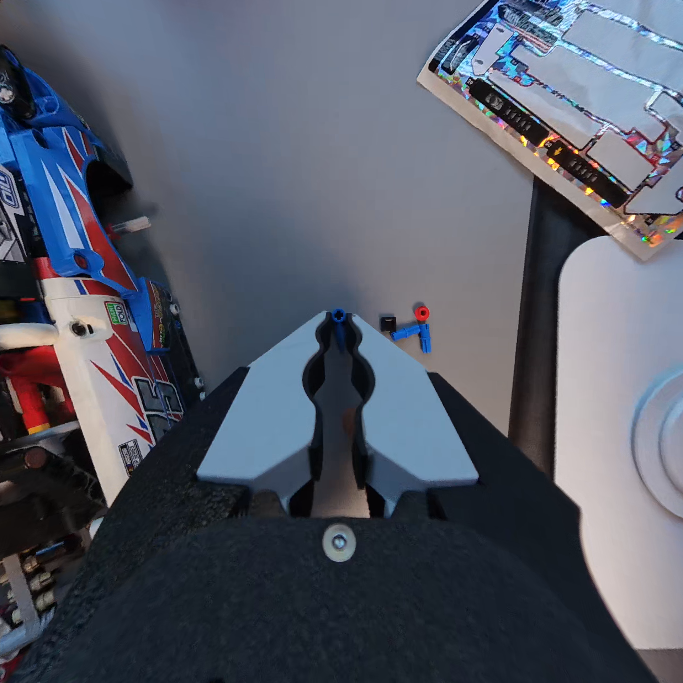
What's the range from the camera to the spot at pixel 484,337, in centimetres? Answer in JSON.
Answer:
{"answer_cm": 16.0}
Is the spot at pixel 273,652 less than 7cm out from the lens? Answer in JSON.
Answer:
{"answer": true}
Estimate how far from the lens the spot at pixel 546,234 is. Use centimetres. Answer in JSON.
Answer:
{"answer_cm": 16.2}
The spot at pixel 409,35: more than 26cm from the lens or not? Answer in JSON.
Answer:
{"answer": false}
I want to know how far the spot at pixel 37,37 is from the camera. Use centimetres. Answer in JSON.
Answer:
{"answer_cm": 15.0}
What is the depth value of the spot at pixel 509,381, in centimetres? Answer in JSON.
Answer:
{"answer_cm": 16.0}
